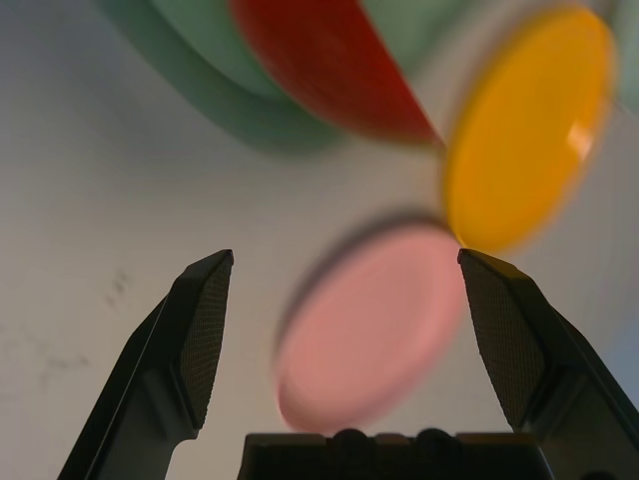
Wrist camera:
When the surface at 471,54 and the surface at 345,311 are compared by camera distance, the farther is the surface at 345,311.
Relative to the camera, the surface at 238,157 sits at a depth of 19.8 cm.
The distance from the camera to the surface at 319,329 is 28.5 cm.
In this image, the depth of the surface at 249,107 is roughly 19.0 cm.
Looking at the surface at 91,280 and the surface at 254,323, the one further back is the surface at 254,323.
